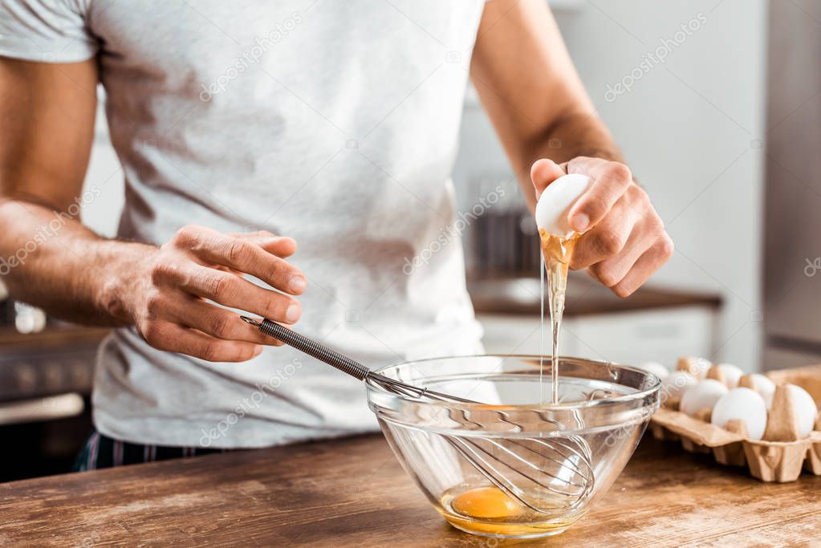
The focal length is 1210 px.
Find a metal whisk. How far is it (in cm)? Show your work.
Position in the image: (482, 453)
Edges: (243, 316), (587, 496)
Apparent size = √((587 - 243)² + (496 - 316)²) = 388 px
Real size ≈ 25.6 cm
Depth = focal length × real size / apparent size = 1210 × 25.6 / 388 = 79.8 cm
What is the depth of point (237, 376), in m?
1.055
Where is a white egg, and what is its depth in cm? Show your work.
Position in the image: (560, 204)
Edges: (545, 231), (575, 173)
Apparent size = √((575 - 545)² + (231 - 173)²) = 65 px
Real size ≈ 4.6 cm
Depth = focal length × real size / apparent size = 1210 × 4.6 / 65 = 85.6 cm
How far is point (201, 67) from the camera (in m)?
1.034
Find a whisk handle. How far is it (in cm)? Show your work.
Position in the image: (314, 350)
Edges: (243, 318), (366, 374)
Apparent size = √((366 - 243)² + (374 - 318)²) = 135 px
Real size ≈ 9.2 cm
Depth = focal length × real size / apparent size = 1210 × 9.2 / 135 = 82.5 cm
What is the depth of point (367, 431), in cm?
106.3
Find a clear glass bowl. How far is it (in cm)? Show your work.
Position in the image: (506, 422)
Edges: (388, 439), (648, 419)
Apparent size = √((648 - 388)² + (439 - 419)²) = 261 px
Real size ≈ 17.2 cm
Depth = focal length × real size / apparent size = 1210 × 17.2 / 261 = 79.7 cm
